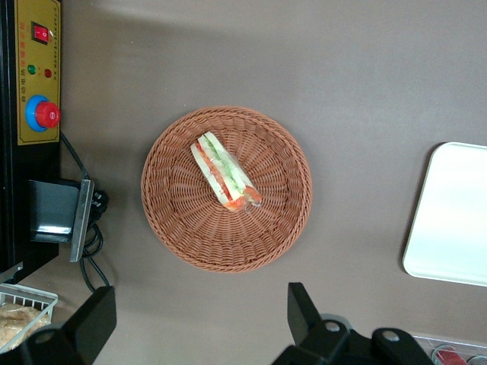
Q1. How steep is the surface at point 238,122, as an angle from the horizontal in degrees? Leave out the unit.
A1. 61

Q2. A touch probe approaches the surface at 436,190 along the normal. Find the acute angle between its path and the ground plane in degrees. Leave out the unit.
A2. 89

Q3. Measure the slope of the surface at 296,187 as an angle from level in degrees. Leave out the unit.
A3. 63

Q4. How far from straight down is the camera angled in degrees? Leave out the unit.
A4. 11

